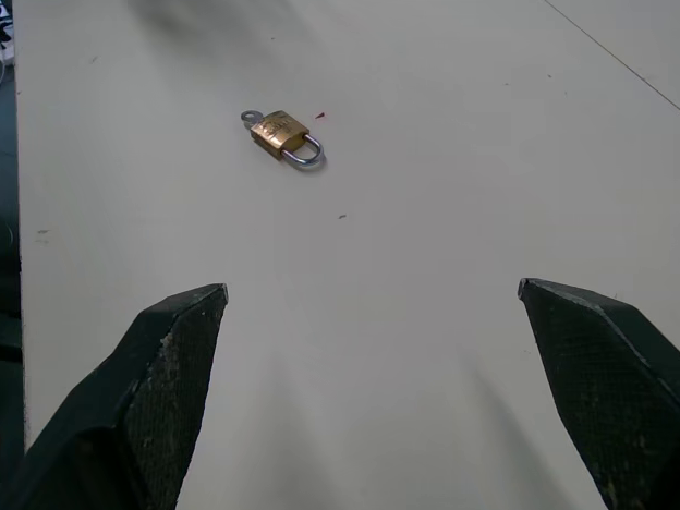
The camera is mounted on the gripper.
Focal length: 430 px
In camera coordinates, the spot at pixel (283,407) has a depth of 0.151 meters.
The spot at pixel (327,475) lies at roughly 0.140 meters from the camera.
From the viewpoint of this photo, the spot at pixel (134,373) is 0.061 meters away.
Of the spot at pixel (366,15) and the spot at pixel (172,328), the lower depth value goes to the spot at pixel (172,328).
In camera coordinates, the spot at pixel (155,23) has a depth of 0.296 meters.
The spot at pixel (271,173) is at a depth of 0.224 meters.
The actual distance between the spot at pixel (172,328) and the spot at pixel (271,173) is close to 0.163 meters.
